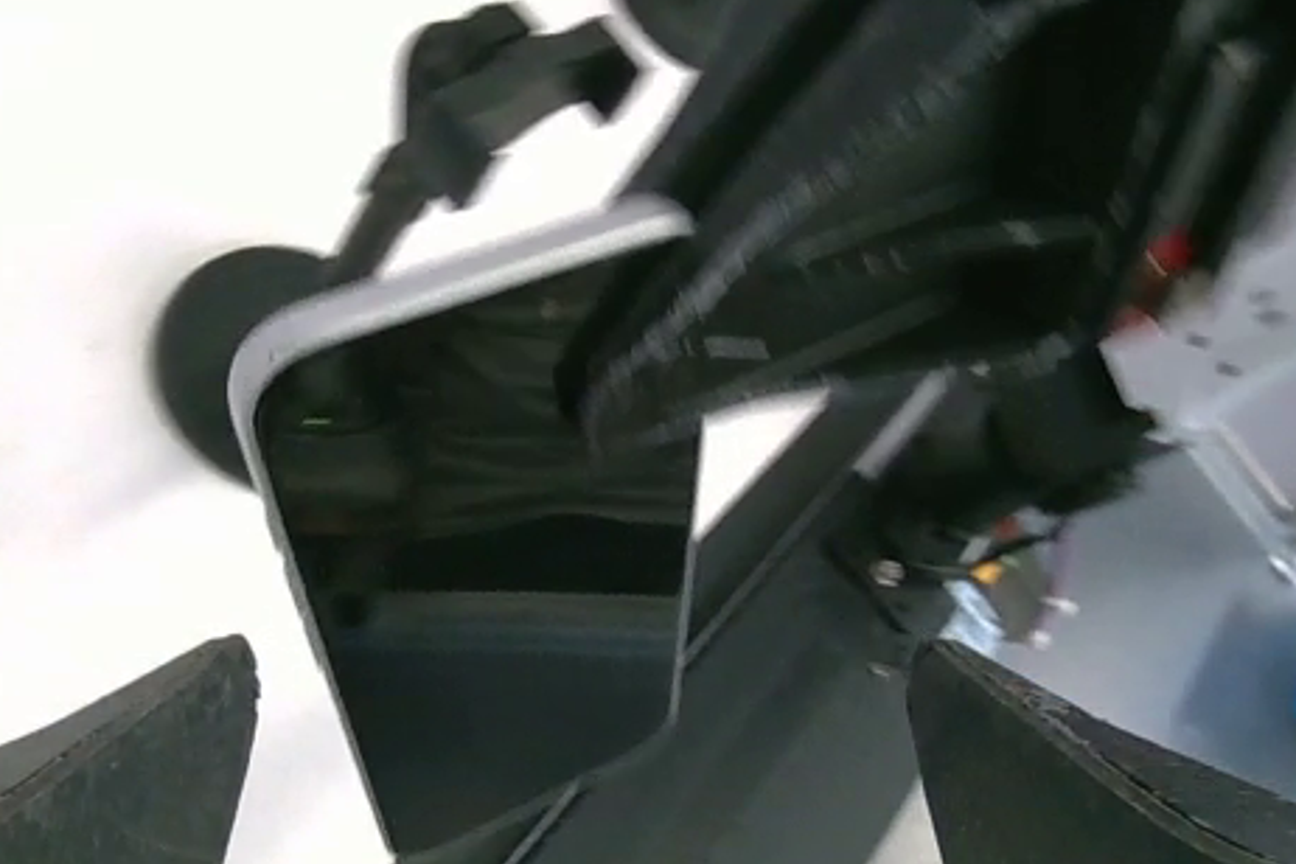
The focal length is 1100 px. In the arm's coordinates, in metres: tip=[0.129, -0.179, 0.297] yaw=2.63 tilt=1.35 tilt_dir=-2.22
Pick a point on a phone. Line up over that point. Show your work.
Phone: pixel (492, 545)
Spot straight below the gripper: (373, 769)
Offset right in the picture ≈ 0.000 m
Offset up in the picture ≈ 0.029 m
Picture right, in the arm's axes = (cos(yaw), sin(yaw)) = (cos(2.63), sin(2.63)) = (-0.872, 0.490)
Picture up, in the arm's axes = (-sin(yaw), cos(yaw)) = (-0.490, -0.872)
Move = offset right · picture right + offset up · picture up = 0.000 · (-0.872, 0.490) + 0.029 · (-0.490, -0.872) = (-0.014, -0.025) m
Goal = tip + move = (0.129, -0.179) + (-0.014, -0.025) = (0.115, -0.204) m
Distance to move = √((-0.014)² + (-0.025)²) = 0.029 m
Lined up before the move (within 0.02 m)? 0.029 ≥ 0.02, so no
